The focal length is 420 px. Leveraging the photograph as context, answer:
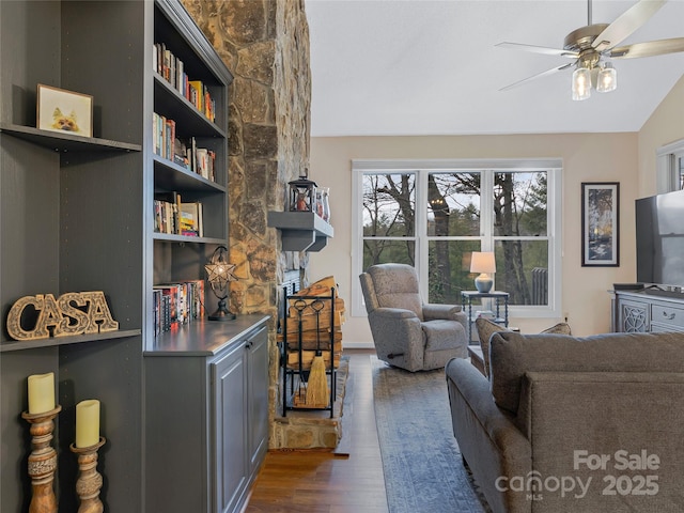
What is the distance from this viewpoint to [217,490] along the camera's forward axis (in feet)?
5.37

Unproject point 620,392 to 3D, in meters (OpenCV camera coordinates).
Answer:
(0.94, 0.46, 1.41)

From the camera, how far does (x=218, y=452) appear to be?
5.44 feet

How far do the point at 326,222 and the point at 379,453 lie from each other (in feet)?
5.89

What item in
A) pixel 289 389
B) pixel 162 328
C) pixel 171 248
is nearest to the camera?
pixel 162 328

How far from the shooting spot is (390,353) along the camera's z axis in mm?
4395

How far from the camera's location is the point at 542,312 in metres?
5.43

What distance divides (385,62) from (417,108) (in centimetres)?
83

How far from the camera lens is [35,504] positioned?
1.39m

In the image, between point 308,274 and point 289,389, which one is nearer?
point 289,389

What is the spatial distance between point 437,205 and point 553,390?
437 centimetres

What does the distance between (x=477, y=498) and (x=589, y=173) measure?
15.5 feet

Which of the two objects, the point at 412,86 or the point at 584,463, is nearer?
the point at 584,463

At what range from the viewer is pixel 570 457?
1445 mm

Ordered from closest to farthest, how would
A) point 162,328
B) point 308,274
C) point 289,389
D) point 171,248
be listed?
point 162,328 → point 171,248 → point 289,389 → point 308,274

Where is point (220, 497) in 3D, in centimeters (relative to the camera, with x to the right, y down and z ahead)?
(-49, 96, 167)

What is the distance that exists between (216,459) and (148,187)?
1.10 metres

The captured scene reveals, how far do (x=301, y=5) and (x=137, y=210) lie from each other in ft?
9.33

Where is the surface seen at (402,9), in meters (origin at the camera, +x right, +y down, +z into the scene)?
(0.54, -2.20, 3.70)

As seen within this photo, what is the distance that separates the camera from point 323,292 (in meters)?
2.79

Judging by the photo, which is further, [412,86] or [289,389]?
[412,86]

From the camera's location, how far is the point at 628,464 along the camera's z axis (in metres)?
1.45

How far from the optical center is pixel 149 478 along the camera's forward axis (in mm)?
1583
